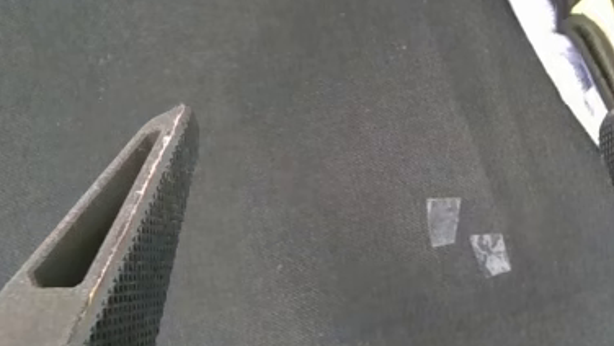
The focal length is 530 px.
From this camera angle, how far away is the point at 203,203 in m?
0.289

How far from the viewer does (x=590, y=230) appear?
12.31 inches

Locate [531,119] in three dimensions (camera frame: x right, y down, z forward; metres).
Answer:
(0.137, -0.032, 0.313)

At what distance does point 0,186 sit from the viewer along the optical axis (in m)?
0.282

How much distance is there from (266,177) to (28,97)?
0.432 ft

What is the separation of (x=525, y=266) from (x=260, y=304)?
158 mm

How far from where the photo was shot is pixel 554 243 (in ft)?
1.016

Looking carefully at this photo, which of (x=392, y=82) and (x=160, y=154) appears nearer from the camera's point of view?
(x=160, y=154)

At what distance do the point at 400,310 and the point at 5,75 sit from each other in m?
0.249

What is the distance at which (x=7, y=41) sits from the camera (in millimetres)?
287

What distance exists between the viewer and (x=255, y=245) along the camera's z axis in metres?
0.291

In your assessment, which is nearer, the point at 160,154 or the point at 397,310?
the point at 160,154

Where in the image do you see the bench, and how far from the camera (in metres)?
(314, 92), 0.301 metres

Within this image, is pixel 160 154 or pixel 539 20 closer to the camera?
pixel 160 154

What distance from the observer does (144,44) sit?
0.294m

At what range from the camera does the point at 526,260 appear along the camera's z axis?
12.10 inches

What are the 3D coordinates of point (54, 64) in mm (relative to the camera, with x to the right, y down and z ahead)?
(-133, -58, 288)

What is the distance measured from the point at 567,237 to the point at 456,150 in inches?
3.48
